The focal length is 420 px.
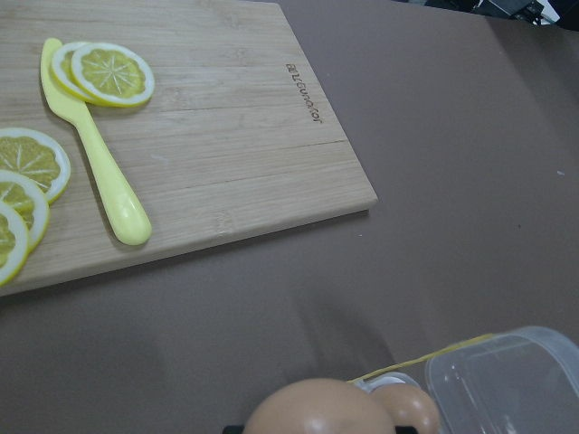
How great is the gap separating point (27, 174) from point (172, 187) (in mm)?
86

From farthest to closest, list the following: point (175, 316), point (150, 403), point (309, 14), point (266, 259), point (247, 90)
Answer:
point (309, 14) > point (247, 90) > point (266, 259) > point (175, 316) > point (150, 403)

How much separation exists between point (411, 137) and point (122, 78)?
0.951ft

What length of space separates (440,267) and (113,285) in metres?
0.273

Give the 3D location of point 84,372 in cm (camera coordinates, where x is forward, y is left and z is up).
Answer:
(23.6, 11.5, -8.6)

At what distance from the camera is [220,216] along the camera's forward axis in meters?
0.296

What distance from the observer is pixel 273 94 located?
373 millimetres

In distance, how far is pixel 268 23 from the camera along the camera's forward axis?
41.6 cm

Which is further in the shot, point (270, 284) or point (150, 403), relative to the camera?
point (270, 284)

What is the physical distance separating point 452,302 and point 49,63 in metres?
0.367

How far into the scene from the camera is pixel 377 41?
510 millimetres

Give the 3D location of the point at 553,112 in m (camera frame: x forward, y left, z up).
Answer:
(0.607, -0.381, 0.155)

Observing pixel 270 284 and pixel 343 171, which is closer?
pixel 270 284

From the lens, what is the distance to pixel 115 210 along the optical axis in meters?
0.259

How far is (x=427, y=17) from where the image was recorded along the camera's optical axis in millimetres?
587

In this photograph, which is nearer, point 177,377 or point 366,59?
point 177,377

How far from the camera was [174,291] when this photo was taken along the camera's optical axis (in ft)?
0.906

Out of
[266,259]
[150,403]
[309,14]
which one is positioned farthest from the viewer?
[309,14]

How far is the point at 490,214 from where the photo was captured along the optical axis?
1.456 feet

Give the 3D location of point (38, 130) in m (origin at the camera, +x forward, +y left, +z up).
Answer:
(0.271, 0.162, 0.057)

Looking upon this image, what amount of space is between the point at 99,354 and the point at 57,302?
0.039m

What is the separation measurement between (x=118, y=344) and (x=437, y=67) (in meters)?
0.488

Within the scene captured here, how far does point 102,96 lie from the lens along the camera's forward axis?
288 mm
